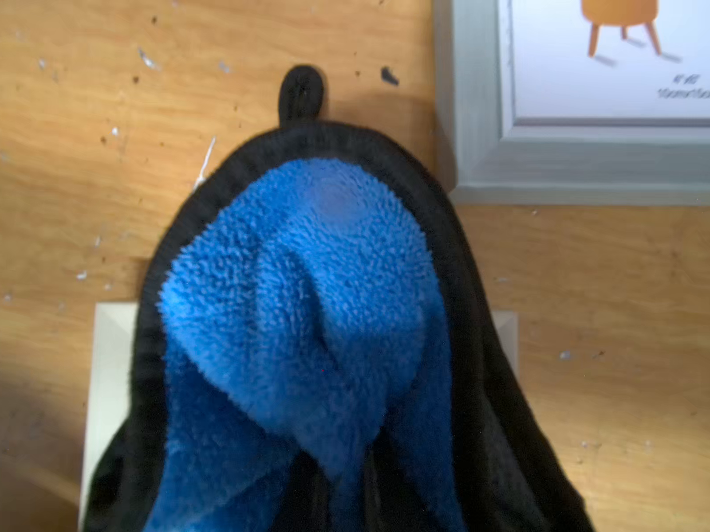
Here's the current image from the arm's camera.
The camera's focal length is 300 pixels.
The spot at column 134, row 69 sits 12 cm from the camera.
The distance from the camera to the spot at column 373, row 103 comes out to 13 cm.
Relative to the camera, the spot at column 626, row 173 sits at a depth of 12 cm.
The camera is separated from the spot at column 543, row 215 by 13 cm.
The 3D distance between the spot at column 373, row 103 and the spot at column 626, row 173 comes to 10 cm.
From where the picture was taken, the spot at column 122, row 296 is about 11 cm away.
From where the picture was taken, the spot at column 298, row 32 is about 12 cm away.
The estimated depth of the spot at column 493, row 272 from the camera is 13 cm.
